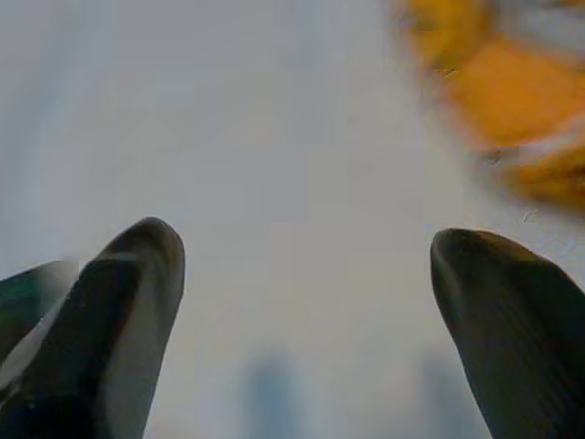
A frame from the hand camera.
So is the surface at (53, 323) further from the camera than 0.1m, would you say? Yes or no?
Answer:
no
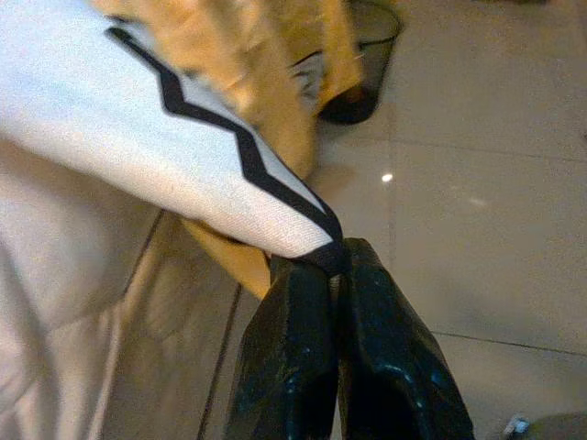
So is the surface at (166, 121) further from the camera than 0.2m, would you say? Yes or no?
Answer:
no
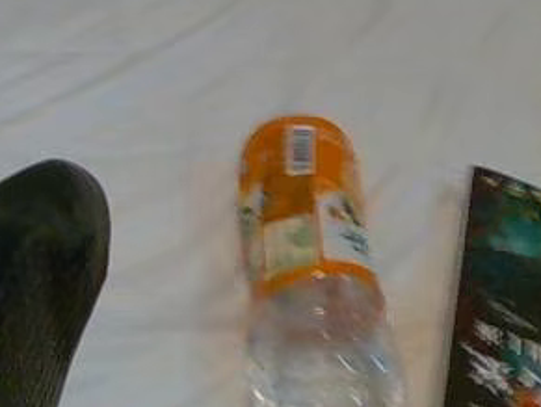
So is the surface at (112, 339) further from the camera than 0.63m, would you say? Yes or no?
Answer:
no
